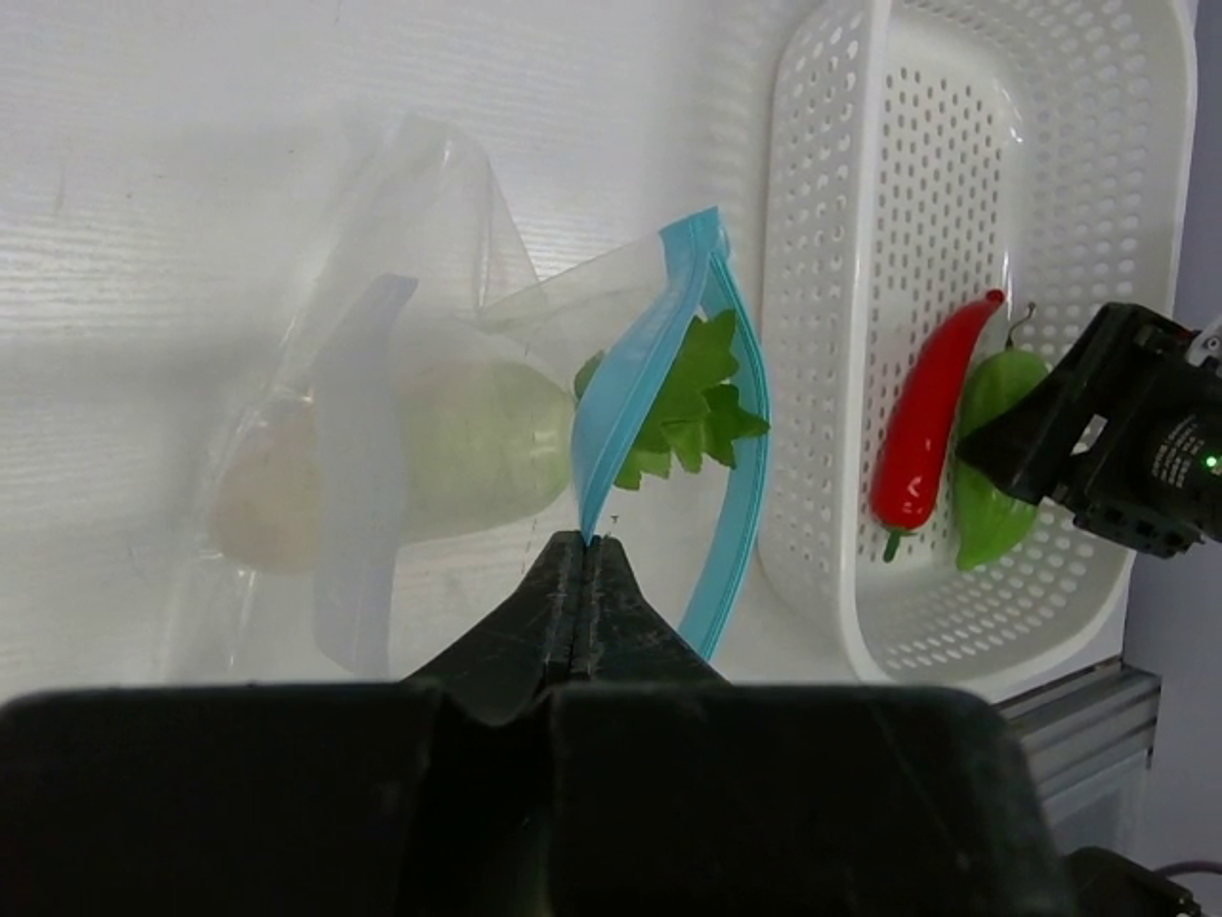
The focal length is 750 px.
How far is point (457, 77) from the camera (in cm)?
27.9
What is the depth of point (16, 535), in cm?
23.4
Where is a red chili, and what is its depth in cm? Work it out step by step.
Pixel: (905, 478)
Edge pixels: (889, 530), (966, 305)
Size in the image = sqrt((966 - 889)^2 + (530 - 305)^2) = 238 px
Real size: about 13.6 cm
Distance from the camera = focal length * real size / size in the image = 750 * 13.6 / 238 = 42.9 cm
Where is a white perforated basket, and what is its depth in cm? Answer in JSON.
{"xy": [969, 148], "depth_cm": 41.8}
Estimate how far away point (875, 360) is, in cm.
40.7
